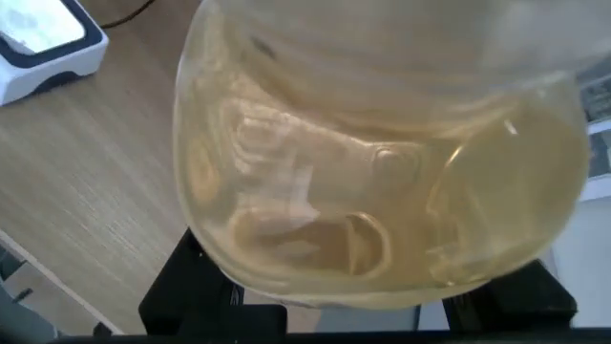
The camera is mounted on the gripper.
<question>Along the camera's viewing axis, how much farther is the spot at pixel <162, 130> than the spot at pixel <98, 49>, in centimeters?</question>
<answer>5.6 cm</answer>
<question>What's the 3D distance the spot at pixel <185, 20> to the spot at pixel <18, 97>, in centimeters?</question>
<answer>24.9 cm</answer>
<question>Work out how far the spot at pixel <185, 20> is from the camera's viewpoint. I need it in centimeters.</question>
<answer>46.3 cm</answer>
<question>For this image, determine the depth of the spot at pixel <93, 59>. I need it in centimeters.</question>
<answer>33.7 cm</answer>
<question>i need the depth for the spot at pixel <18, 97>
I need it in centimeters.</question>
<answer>29.3 cm</answer>
